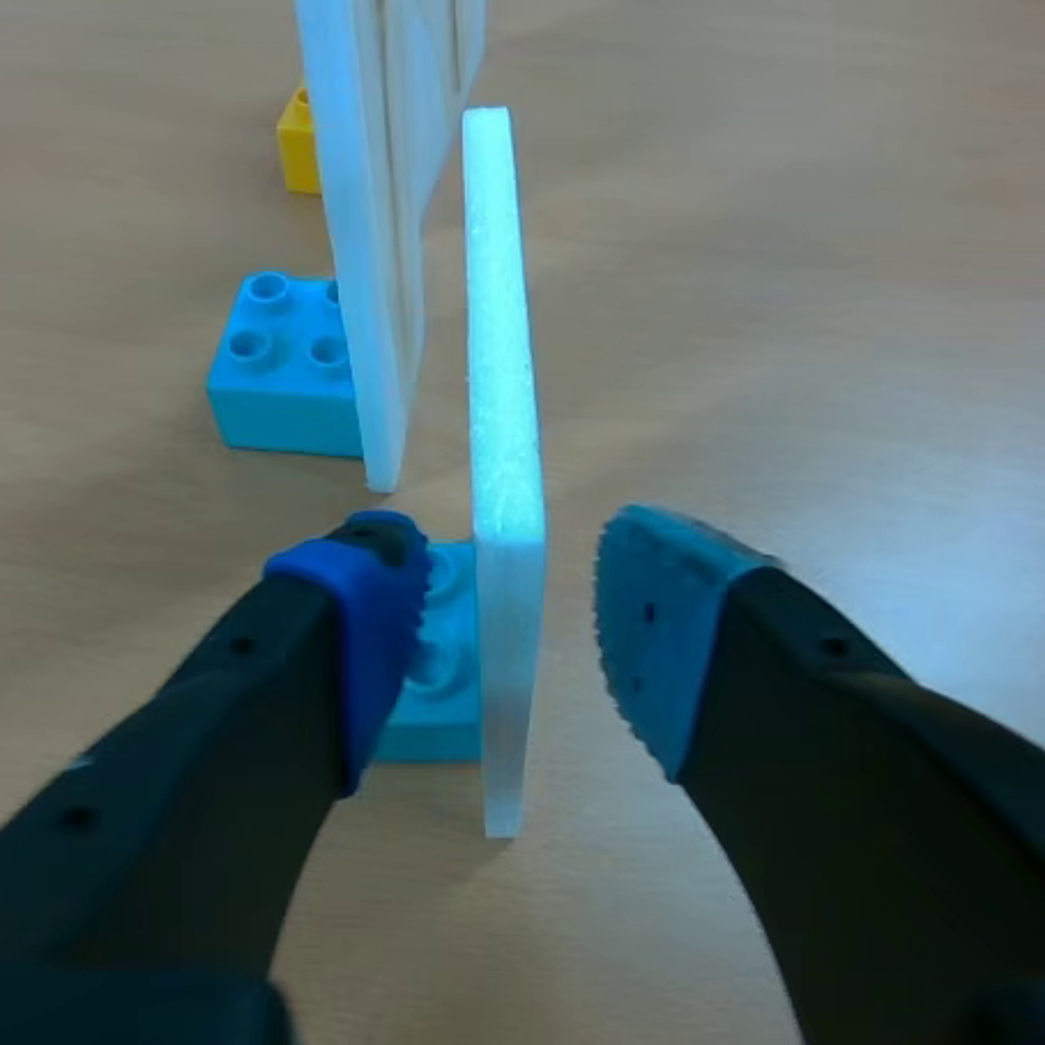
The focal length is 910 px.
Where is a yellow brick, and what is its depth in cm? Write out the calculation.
Location: (298, 153)
Opposite edges: (292, 101), (301, 192)
Apparent span = √((301 - 292)² + (192 - 101)²) = 91 px
Real span ≈ 2.2 cm
Distance from the camera = focal length × real span / apparent span = 910 × 2.2 / 91 = 22.0 cm
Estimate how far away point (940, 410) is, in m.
0.194
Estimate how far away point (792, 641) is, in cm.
9.8
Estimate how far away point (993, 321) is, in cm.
21.0
